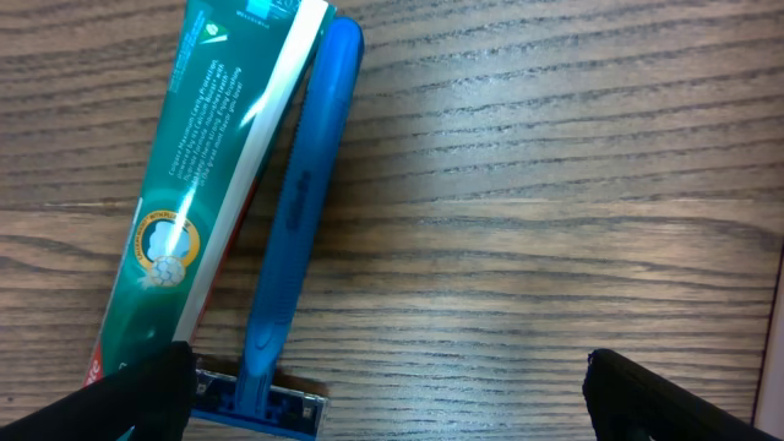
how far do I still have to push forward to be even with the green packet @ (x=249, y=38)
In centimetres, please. 3.3
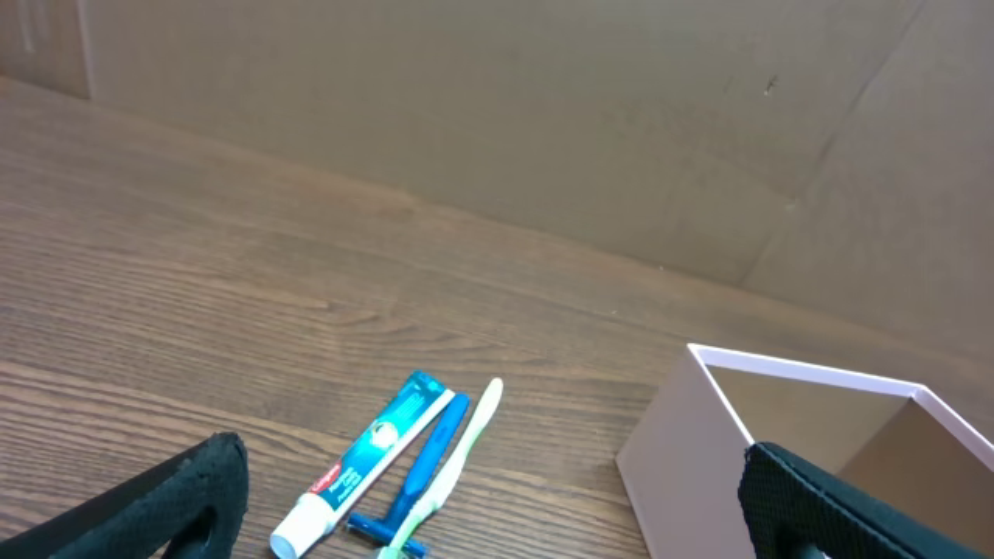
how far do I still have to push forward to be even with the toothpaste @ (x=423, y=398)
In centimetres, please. 18.1
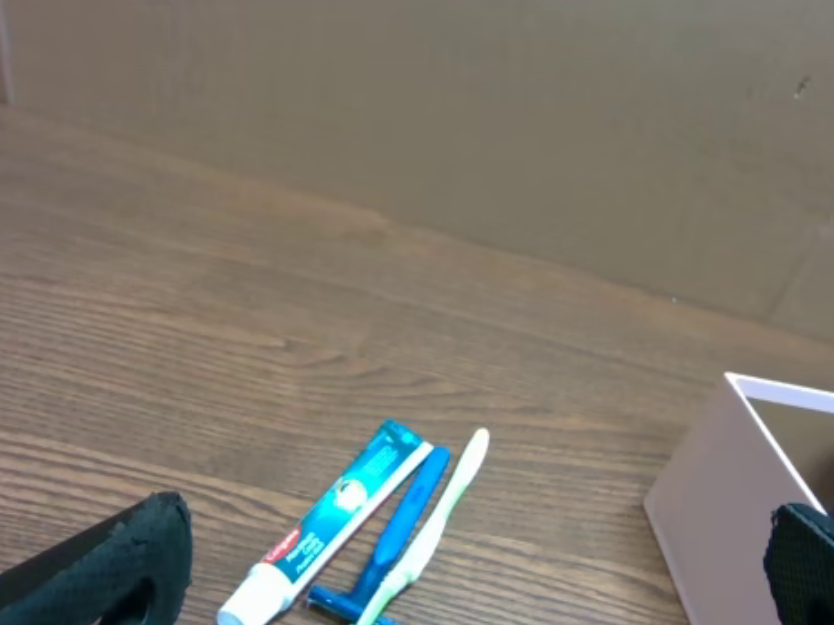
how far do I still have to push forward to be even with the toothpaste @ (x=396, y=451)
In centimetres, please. 18.1
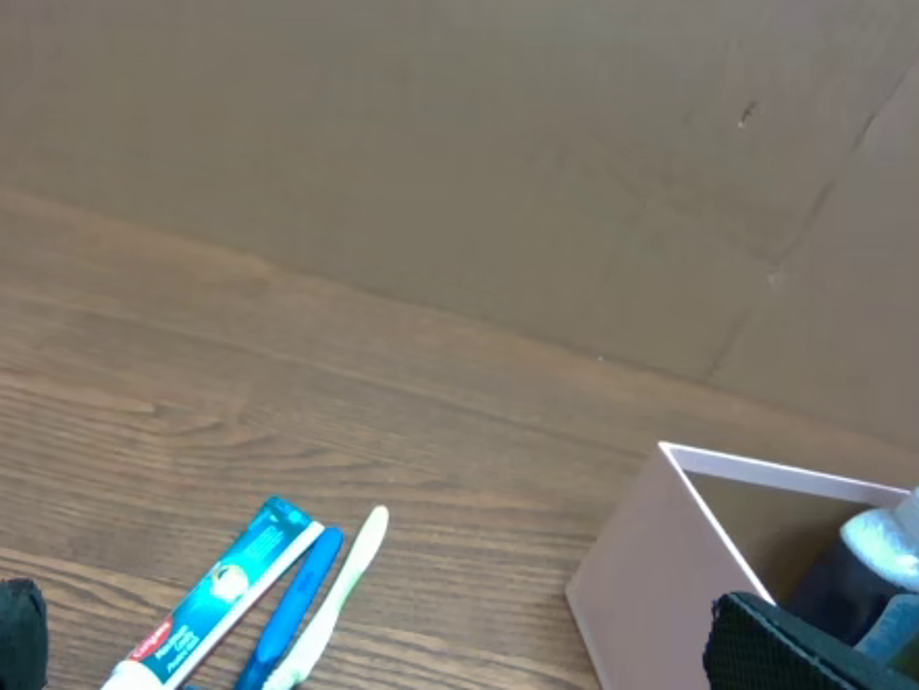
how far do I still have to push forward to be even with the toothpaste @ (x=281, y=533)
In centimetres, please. 18.1
